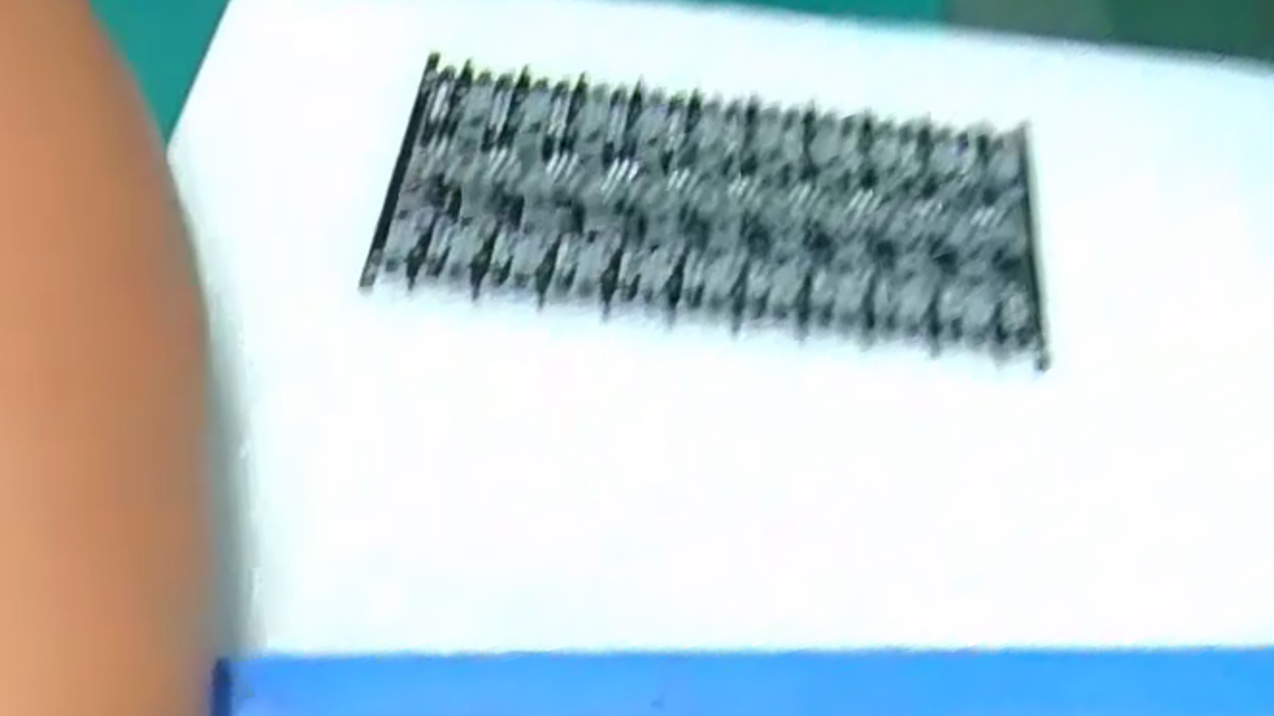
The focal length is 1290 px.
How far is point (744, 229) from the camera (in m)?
0.330
